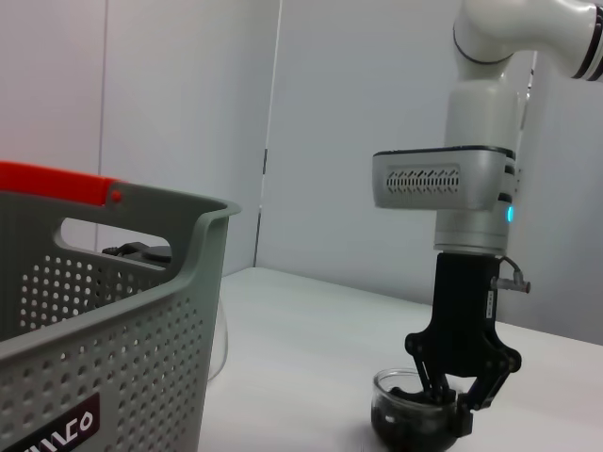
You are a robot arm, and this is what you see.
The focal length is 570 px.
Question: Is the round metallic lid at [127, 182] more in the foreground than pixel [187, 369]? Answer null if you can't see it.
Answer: null

